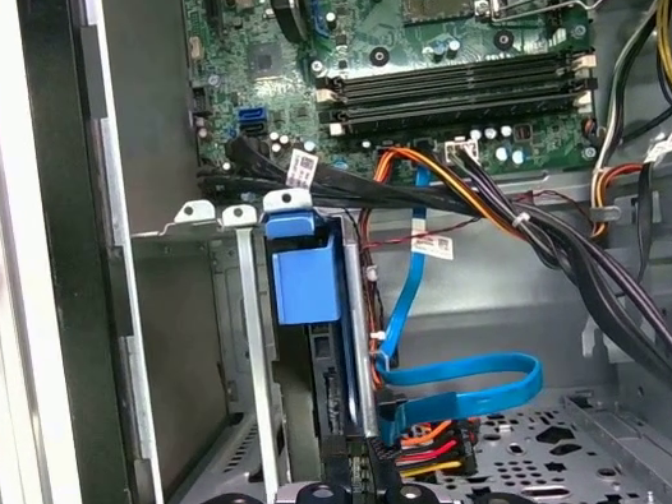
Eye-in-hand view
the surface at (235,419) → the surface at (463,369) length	0.180 m
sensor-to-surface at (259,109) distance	0.318 m
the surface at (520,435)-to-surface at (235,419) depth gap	0.047 m
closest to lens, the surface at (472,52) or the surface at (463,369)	the surface at (463,369)
